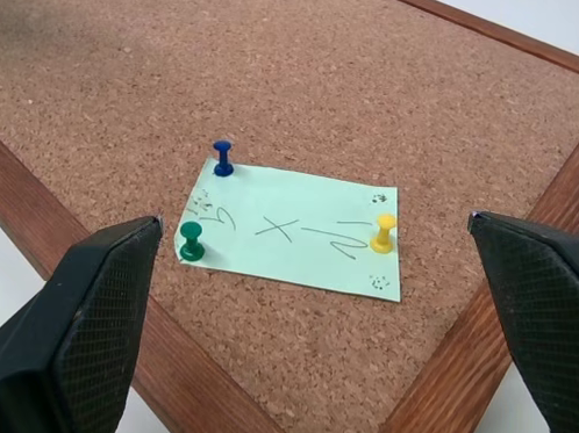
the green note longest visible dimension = 3 in
